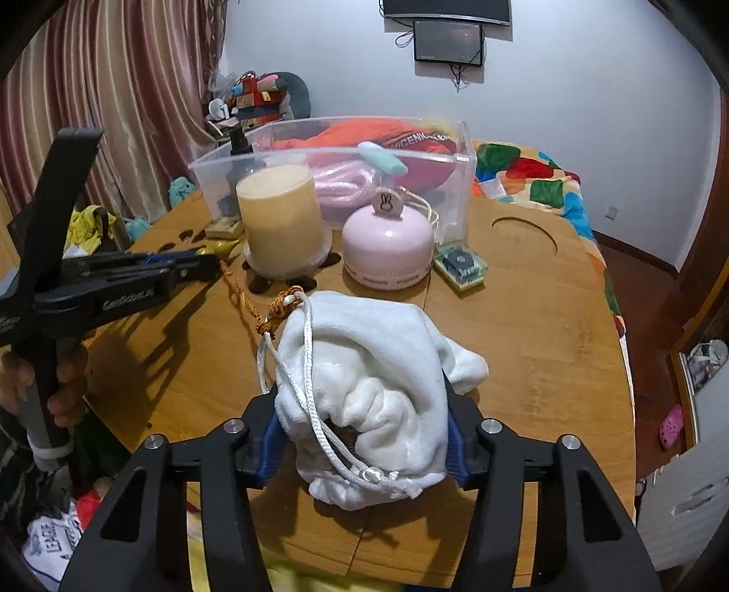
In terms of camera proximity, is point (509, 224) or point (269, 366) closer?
point (269, 366)

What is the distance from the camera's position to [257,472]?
61 mm

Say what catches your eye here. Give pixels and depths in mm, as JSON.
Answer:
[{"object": "small green box", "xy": [460, 264], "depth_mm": 183}]

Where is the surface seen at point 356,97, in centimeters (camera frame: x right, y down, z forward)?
(-1.9, -134.5, 149.0)

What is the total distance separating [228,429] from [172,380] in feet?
0.346

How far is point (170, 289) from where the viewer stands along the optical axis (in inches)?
4.88

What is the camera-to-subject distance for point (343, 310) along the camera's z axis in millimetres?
97

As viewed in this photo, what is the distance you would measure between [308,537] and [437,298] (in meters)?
0.156

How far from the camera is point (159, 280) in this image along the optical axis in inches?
4.57

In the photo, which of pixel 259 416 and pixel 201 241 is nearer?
pixel 259 416

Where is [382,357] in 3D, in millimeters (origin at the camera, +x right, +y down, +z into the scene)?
(7, 17, 88)

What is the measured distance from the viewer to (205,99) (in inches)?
57.23

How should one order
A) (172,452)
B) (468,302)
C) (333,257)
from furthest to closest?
(333,257) → (468,302) → (172,452)

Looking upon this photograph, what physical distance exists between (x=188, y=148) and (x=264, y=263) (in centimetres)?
198.2

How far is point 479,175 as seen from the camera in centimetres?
78.1

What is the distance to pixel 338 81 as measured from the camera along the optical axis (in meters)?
1.442

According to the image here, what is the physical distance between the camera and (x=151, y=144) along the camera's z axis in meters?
1.259

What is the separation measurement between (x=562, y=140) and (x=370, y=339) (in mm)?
1916
